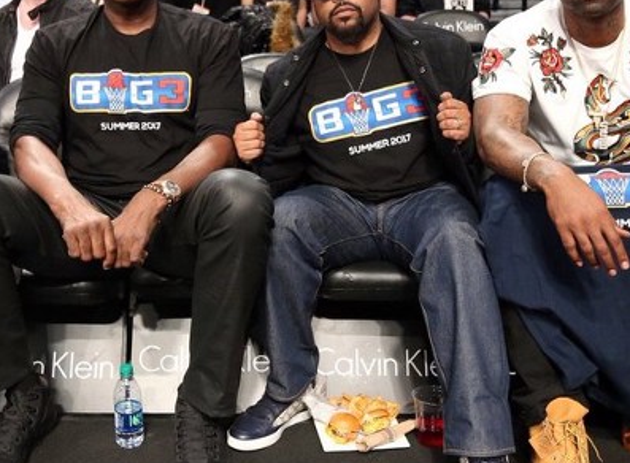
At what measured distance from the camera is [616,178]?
2381 mm

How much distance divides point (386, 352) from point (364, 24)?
1.07 m

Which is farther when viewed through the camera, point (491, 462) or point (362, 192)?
point (362, 192)

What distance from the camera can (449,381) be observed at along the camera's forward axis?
242cm

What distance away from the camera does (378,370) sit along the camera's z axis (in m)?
2.91

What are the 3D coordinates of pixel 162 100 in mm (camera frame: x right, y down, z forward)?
(-490, -421, 2804)

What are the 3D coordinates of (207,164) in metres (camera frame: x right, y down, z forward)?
(-0.33, -0.21, 2.68)

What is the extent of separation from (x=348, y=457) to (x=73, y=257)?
3.26ft

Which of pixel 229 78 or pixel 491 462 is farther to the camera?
pixel 229 78

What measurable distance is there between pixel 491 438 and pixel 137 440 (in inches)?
40.7

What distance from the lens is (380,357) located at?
2.92 metres

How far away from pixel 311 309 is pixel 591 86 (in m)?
1.06

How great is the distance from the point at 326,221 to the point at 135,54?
0.84 meters

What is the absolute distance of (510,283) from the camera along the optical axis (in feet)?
8.00

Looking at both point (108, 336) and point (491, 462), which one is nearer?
point (491, 462)

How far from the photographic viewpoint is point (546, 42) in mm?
2638

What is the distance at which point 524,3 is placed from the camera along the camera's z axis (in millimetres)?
7989

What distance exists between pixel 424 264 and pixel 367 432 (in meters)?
0.53

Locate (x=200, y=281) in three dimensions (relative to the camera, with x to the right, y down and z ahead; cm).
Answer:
(-33, 14, 255)

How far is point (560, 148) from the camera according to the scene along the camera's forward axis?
2.67 metres

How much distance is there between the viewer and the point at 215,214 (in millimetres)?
2510
